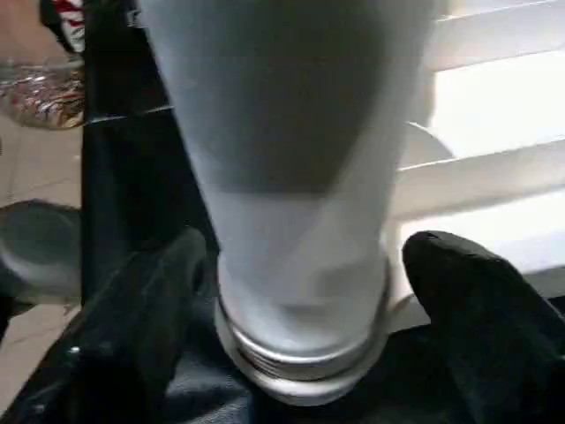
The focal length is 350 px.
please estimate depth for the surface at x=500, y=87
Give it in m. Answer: 0.232 metres
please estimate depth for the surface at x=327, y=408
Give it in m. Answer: 0.134 metres
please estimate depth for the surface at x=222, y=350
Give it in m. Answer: 0.150 metres
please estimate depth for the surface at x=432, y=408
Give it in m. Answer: 0.131 metres
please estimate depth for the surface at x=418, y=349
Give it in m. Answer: 0.144 metres
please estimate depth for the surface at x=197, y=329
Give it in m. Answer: 0.156 metres
